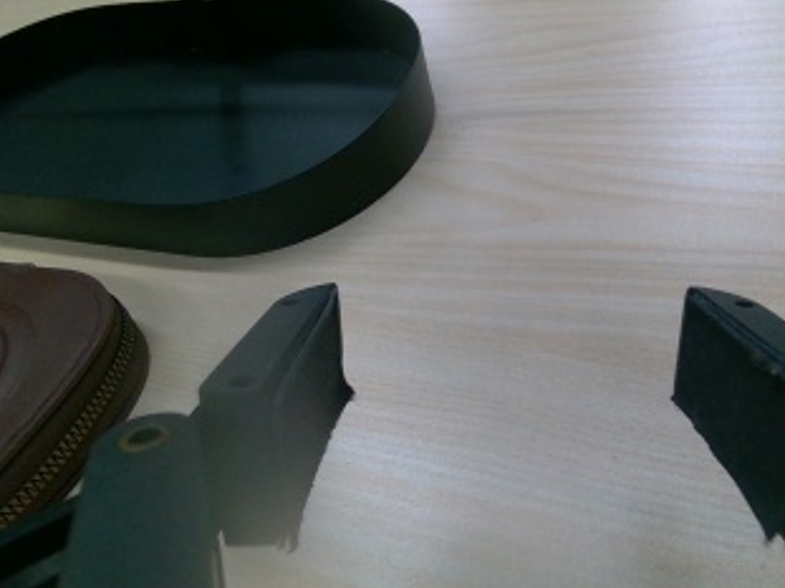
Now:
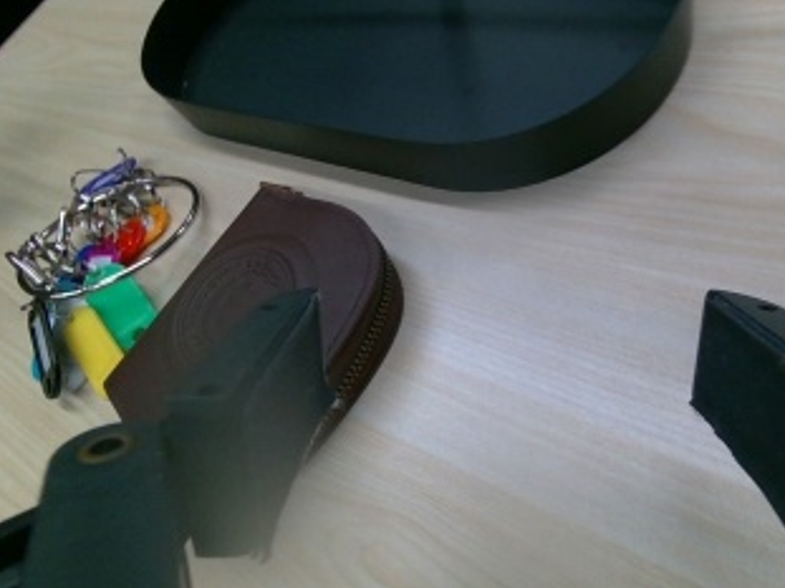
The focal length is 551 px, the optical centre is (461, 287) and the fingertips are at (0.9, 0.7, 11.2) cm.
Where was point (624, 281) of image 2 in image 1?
[368, 322]
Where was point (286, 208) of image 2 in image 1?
[14, 280]
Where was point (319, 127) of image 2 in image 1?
[69, 199]
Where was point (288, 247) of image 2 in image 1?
[6, 317]
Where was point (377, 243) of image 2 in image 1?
[115, 306]
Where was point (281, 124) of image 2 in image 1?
[31, 201]
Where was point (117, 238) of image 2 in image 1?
out of view
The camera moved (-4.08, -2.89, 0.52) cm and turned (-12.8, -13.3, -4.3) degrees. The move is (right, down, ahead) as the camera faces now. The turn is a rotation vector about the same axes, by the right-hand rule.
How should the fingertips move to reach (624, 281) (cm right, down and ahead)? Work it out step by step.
Same point in image 1: (368, 322)
Lens distortion: small
Without the rotation = (368, 322) rotated by (12.8, 13.3, 4.3) degrees = (499, 196)
Parallax in x = 499 - 624 = -125 px
Pixels from centre = 499 - 461 = 38 px
Depth = (focal length * move right - pixels from centre * move ahead) / parallax = (551 * (-4.08) - 38 * 0.52) / (-125) = (-2248.08 - 19.76) / (-125) = -2267.84 / (-125) = 18.1 cm
Right of the camera = (x - centre x) * depth / focal length = (624 - 461) * 18.1 / 551 = 5.4 cm
Down from the camera = (y - centre y) * depth / focal length = (281 - 287) * 18.1 / 551 = -0.2 cm
Offset = (right, down, depth) - fingertips = (5.4, -0.2, 18.1) - (0.9, 0.7, 11.2) = (4.5, -0.9, 6.9) cm
Between the fingers? no
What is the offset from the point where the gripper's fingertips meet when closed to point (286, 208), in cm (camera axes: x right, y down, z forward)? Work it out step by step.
Same point in image 1: (14, 280)
Lens distortion: small
Without the rotation = (14, 280) rotated by (12.8, 13.3, 4.3) degrees = (191, 138)
Parallax in x = 191 - 286 = -95 px
Pixels from centre = 191 - 461 = -270 px
Depth = (focal length * move right - pixels from centre * move ahead) / parallax = (551 * (-4.08) - (-270) * 0.52) / (-95) = (-2248.08 - (-140.4)) / (-95) = -2107.68 / (-95) = 22.2 cm
Right of the camera = (x - centre x) * depth / focal length = (286 - 461) * 22.2 / 551 = -7.1 cm
Down from the camera = (y - centre y) * depth / focal length = (208 - 287) * 22.2 / 551 = -3.2 cm
Offset = (right, down, depth) - fingertips = (-7.1, -3.2, 22.2) - (0.9, 0.7, 11.2) = (-8.0, -3.9, 11.0) cm
Between the fingers? no
